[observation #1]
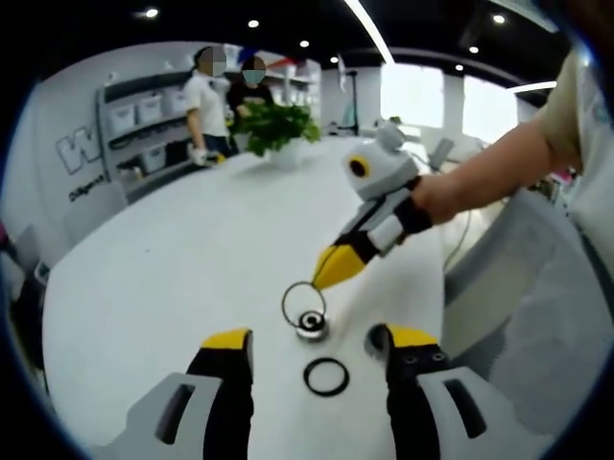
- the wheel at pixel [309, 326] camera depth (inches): 8
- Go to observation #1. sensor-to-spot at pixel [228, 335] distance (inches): 4
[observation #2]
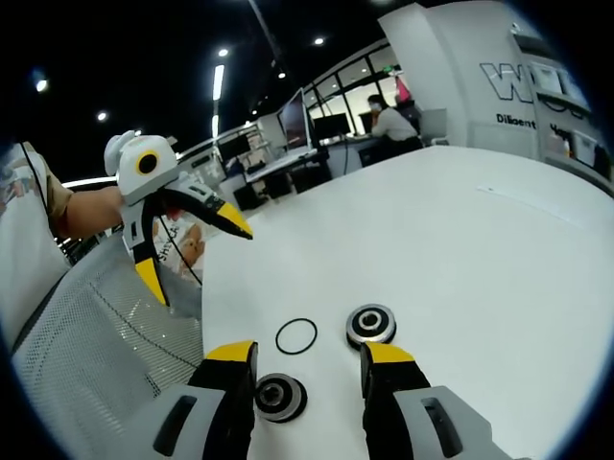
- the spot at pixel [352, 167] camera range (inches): 73
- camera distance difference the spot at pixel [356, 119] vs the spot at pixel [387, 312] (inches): 114
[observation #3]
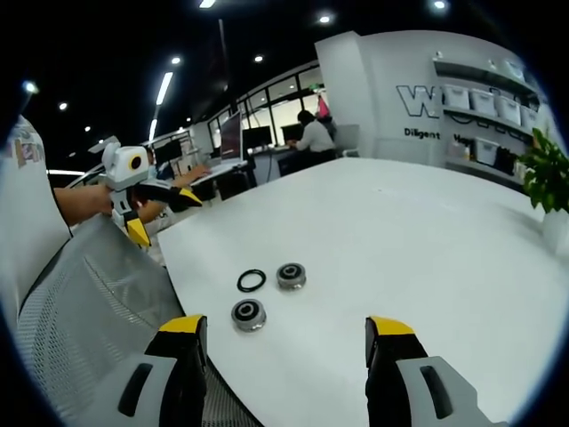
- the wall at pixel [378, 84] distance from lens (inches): 61
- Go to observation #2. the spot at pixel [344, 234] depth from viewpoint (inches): 13
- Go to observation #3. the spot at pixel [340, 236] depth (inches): 14
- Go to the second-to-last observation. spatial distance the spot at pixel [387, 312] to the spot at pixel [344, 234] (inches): 7
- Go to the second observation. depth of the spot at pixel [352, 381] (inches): 5
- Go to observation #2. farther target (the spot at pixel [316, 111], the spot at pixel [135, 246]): spot at pixel [316, 111]
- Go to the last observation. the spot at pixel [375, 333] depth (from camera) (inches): 3
